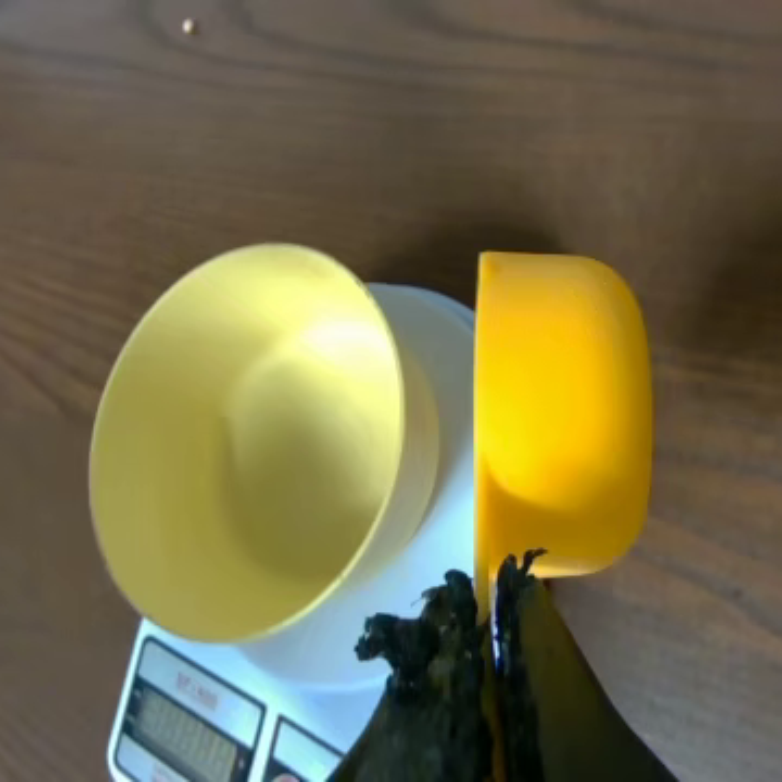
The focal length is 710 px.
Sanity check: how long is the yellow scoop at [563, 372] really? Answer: 6.3 cm
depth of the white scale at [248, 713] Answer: 25.5 cm
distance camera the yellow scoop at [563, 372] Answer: 12.4 cm
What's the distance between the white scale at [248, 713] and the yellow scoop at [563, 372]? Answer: 20.4 cm
